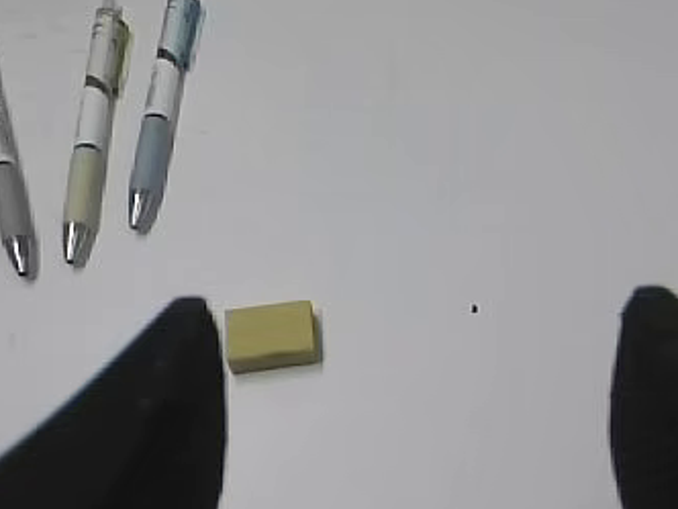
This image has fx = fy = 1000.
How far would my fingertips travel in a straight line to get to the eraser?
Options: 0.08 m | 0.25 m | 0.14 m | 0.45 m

0.25 m

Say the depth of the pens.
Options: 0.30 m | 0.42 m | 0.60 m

0.42 m

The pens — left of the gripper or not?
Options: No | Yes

Yes

